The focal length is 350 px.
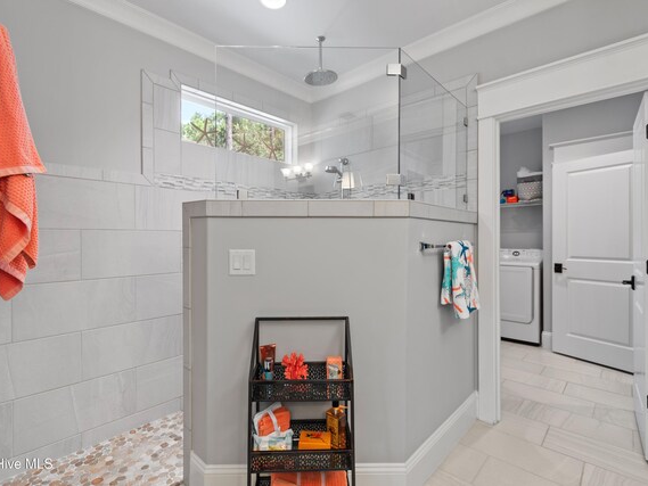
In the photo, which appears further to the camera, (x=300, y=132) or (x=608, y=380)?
(x=608, y=380)

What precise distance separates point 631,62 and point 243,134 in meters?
2.02

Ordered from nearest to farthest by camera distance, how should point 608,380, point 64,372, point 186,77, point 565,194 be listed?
point 64,372 < point 186,77 < point 608,380 < point 565,194

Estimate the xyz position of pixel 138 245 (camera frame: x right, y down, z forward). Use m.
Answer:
(-1.19, 0.01, 2.20)

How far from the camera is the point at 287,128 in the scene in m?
1.94

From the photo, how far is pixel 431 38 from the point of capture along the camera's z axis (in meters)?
2.50

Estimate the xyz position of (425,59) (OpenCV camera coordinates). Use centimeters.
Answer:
(73, -133, 257)

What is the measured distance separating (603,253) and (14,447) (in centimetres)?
456

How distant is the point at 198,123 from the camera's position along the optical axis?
2.47 meters

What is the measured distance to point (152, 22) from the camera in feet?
7.36

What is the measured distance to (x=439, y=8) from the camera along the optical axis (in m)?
2.22

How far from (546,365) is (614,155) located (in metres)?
2.03

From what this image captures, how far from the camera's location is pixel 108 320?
6.75ft

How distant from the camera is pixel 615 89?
1876mm

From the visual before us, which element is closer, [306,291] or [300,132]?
[306,291]

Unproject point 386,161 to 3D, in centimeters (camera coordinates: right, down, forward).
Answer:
(33, -44, 190)

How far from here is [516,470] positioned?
6.00 feet

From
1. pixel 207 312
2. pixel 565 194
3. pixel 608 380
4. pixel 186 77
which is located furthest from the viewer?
pixel 565 194

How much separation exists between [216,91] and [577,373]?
3.70 meters

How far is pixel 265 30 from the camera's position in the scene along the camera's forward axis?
242 centimetres

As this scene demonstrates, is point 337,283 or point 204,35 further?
point 204,35

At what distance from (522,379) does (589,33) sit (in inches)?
99.8

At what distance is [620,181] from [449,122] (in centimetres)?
207
